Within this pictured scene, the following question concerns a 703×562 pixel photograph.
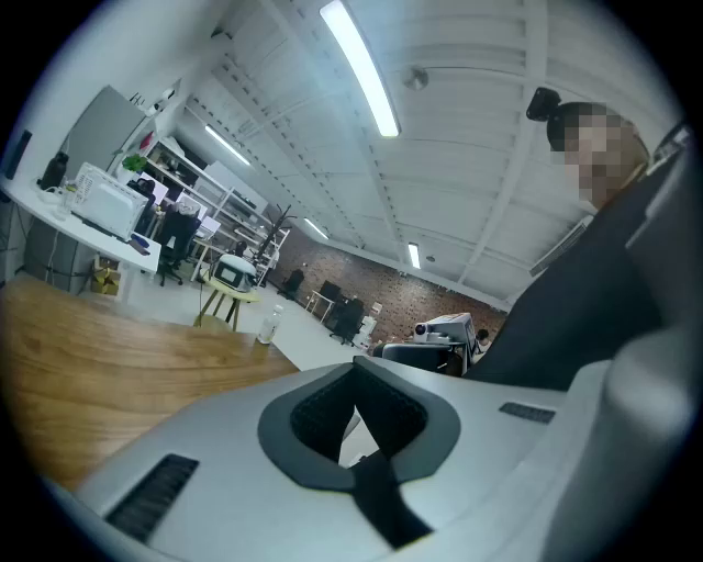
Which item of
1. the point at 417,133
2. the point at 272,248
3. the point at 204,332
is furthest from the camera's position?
the point at 272,248

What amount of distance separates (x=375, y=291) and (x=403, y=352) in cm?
476.6

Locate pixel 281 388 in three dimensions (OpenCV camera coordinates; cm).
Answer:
(-3.7, 5.6, 7.3)

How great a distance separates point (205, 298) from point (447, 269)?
5.224 metres

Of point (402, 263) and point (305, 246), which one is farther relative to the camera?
point (305, 246)

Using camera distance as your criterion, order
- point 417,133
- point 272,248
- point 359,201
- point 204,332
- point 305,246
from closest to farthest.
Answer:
point 204,332 → point 417,133 → point 359,201 → point 272,248 → point 305,246

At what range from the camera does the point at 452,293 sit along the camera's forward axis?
4.130 meters

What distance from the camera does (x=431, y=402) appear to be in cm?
6.2

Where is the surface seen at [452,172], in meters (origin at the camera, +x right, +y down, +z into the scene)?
(1.182, -1.291, 1.623)

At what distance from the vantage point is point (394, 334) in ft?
14.035

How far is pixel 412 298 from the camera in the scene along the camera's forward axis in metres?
4.468

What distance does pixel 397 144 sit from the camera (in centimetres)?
162.7

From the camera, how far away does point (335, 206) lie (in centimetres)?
385.0

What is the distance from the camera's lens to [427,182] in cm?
197.6

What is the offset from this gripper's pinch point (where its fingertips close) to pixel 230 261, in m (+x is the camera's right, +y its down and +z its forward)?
(-1.020, -0.203, 1.068)

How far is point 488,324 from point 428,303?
1684mm

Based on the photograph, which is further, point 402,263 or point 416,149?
point 402,263

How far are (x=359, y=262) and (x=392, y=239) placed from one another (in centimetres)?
182.6

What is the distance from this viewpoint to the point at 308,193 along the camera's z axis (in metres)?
3.870

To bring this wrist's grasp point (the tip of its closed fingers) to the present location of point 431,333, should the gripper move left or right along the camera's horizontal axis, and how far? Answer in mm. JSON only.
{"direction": "right", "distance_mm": 114}

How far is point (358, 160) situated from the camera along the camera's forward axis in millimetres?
2174

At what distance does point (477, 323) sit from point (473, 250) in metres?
2.106

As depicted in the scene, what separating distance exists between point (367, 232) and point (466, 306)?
335.4cm

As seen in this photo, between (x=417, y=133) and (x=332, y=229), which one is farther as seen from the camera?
(x=332, y=229)

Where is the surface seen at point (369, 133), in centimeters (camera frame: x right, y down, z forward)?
(19.5, -178.9, 163.0)

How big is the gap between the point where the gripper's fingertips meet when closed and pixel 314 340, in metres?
3.439

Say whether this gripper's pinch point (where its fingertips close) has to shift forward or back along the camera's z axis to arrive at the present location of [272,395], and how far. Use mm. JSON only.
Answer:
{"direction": "back", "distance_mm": 42}
